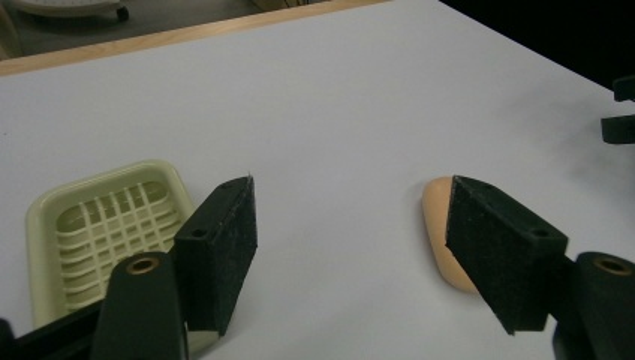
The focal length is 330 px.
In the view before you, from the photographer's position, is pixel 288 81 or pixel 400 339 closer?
pixel 400 339

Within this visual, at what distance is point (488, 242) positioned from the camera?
0.080 meters

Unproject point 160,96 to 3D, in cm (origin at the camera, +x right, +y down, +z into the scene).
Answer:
(-15.3, -8.2, 31.7)

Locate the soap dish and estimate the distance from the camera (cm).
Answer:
(105, 225), 20.6 cm

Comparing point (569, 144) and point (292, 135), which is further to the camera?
point (569, 144)

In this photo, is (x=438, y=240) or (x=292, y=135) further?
(x=292, y=135)

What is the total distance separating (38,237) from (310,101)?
0.243m

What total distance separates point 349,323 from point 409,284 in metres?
0.049

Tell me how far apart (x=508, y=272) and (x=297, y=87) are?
30.6 cm

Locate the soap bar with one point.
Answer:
(441,239)

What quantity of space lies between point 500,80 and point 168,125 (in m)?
0.382

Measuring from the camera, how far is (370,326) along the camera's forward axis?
0.196 m

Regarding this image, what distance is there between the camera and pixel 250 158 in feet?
0.906

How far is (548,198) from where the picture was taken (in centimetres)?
27.8

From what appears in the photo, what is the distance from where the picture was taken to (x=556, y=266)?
2.65 inches

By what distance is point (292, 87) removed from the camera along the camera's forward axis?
0.347 meters

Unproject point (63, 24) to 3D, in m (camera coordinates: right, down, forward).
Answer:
(-1.251, -0.765, 1.588)

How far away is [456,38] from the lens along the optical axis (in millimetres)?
461

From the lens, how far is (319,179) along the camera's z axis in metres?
0.268
